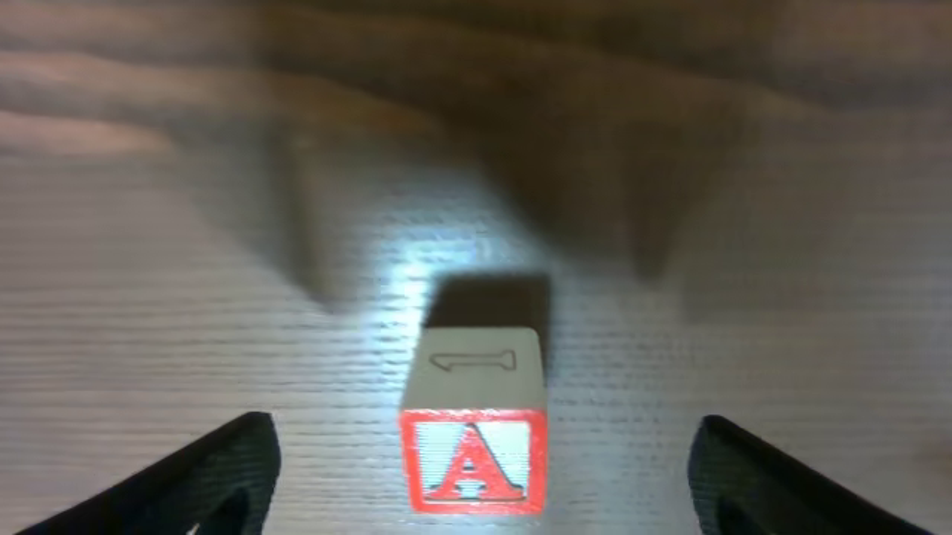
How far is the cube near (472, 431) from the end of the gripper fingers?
Approximately 3 mm.
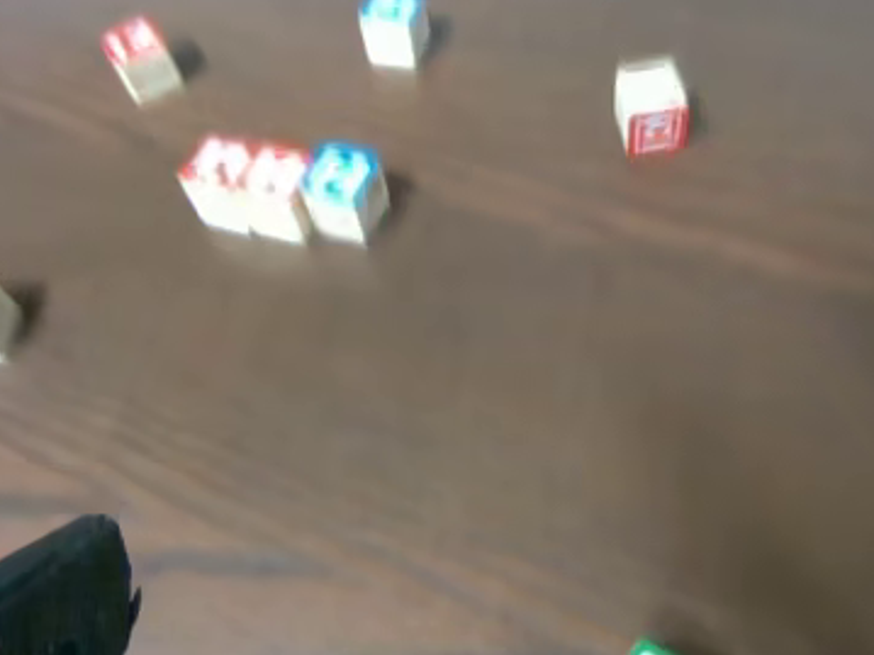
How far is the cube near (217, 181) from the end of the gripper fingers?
Approximately 324 mm.
